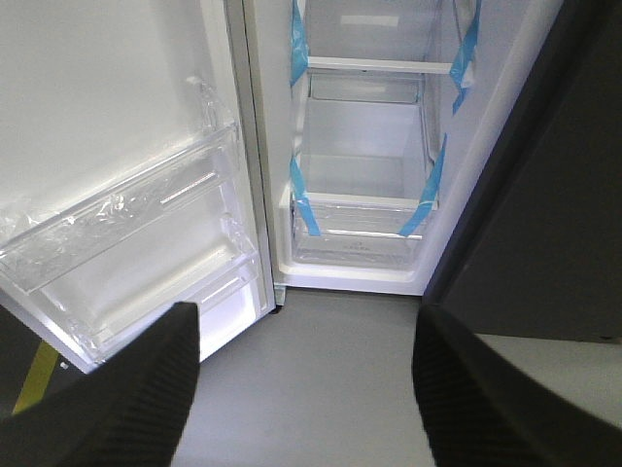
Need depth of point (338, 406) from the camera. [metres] 1.067
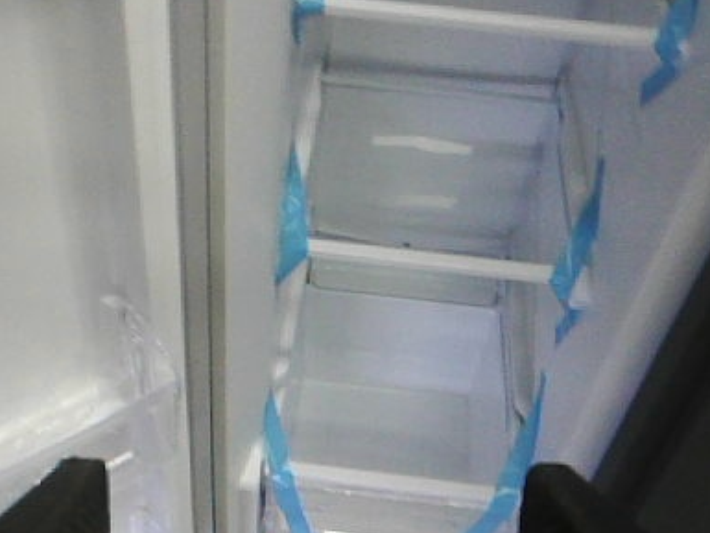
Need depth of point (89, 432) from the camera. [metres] 0.574
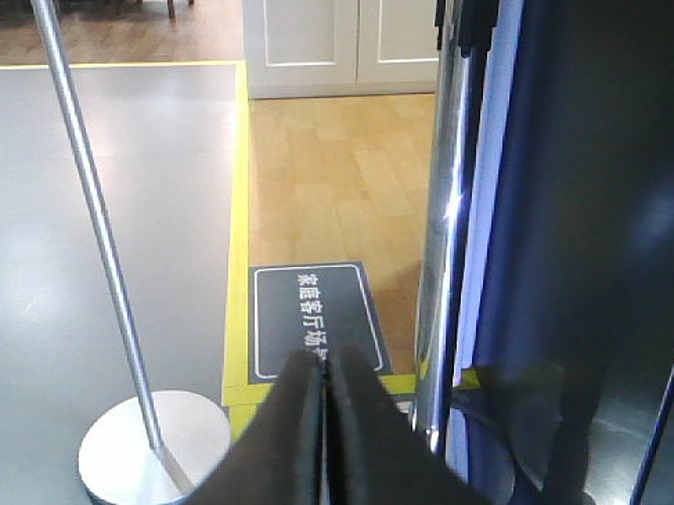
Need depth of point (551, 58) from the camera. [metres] 0.980
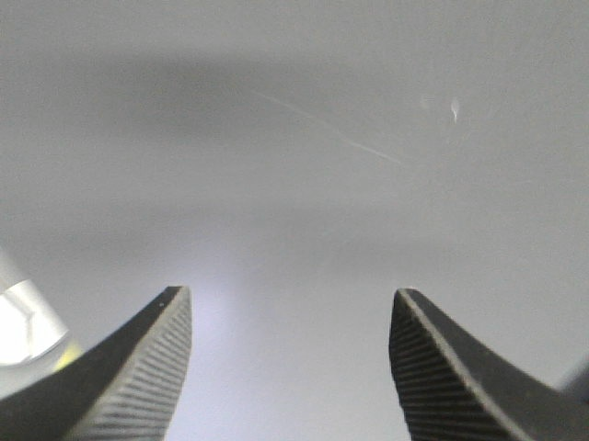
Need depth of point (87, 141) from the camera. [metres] 0.232
